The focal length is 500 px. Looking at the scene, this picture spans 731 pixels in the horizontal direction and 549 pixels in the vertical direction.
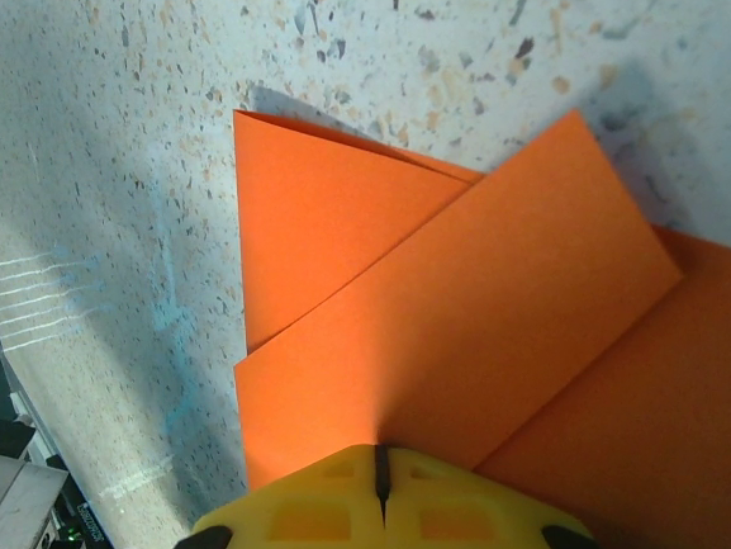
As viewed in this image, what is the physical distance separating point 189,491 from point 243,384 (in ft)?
0.335

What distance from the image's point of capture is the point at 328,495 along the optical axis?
70 millimetres

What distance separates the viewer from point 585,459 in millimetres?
68

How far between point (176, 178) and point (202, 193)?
0.013m

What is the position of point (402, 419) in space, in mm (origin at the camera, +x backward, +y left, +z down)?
(-86, -6, 25)

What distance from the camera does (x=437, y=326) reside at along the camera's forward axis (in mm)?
77

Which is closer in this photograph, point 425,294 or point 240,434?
point 425,294

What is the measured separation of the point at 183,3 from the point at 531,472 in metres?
0.111

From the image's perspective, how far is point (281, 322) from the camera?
0.105m

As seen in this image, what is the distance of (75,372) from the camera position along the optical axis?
295 millimetres

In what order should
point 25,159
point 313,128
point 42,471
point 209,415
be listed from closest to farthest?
point 313,128, point 42,471, point 209,415, point 25,159

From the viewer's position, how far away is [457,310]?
7.4 centimetres

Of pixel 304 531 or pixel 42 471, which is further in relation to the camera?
pixel 42 471

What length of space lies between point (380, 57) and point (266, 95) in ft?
0.097

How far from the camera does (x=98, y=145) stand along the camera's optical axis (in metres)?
0.164

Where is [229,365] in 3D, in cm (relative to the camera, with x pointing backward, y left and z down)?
(-13.4, 3.7, 2.5)

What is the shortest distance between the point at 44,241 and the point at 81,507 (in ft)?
0.872

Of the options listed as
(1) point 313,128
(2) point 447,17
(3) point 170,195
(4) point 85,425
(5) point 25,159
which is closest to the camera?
(2) point 447,17

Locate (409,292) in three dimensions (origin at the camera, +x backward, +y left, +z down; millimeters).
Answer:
(-79, -7, 3)

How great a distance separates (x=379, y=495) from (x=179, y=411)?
127mm

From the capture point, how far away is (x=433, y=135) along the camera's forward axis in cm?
6.7

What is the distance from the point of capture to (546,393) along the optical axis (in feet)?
0.225

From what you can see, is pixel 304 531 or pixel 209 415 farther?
pixel 209 415
